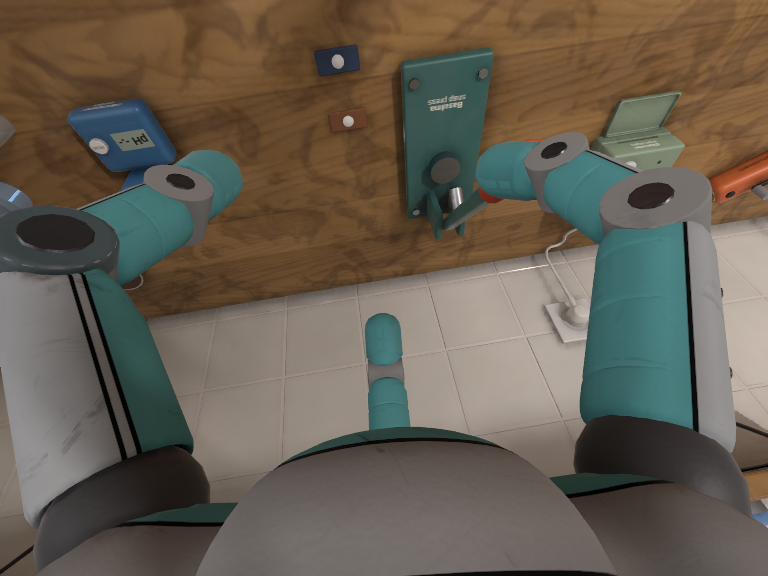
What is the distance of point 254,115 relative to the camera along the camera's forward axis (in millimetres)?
430

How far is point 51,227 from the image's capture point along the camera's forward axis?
7.5 cm

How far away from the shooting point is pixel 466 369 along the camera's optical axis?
0.606 meters

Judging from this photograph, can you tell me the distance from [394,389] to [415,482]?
15.7cm

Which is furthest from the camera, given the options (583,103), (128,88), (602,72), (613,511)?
(583,103)

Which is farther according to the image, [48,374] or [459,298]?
[459,298]

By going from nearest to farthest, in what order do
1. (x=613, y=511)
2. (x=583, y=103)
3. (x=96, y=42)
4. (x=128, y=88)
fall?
(x=613, y=511), (x=96, y=42), (x=128, y=88), (x=583, y=103)

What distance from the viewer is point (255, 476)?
53.3cm

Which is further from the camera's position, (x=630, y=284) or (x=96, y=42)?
(x=96, y=42)

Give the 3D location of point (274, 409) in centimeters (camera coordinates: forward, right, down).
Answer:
(59.3, -19.2, 21.3)

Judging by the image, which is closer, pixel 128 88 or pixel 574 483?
pixel 574 483

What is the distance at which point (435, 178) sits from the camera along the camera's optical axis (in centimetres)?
50.4

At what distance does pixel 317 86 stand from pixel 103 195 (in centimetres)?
35.0

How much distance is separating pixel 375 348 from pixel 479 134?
0.402m

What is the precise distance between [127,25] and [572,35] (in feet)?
1.620

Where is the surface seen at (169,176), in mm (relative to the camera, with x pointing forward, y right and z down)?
(108, -69, -36)

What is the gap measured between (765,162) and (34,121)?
108.6 cm

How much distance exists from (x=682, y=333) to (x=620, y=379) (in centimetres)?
1.4

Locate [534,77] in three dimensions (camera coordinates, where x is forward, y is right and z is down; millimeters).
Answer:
(441, 196, -274)

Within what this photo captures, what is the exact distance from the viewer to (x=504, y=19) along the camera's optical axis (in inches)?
15.17

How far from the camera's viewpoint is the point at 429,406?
1.881 feet

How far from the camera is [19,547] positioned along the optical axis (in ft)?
1.655

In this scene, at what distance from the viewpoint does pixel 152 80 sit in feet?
1.262
